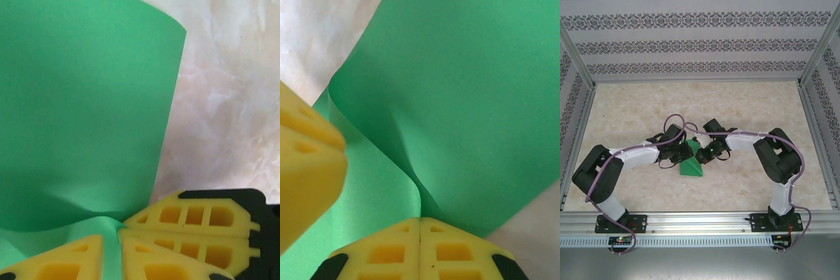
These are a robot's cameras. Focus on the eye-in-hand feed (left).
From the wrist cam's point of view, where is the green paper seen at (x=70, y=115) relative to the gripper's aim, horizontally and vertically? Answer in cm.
left 1.8, up 4.1
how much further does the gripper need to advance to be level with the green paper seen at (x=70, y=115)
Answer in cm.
3.2
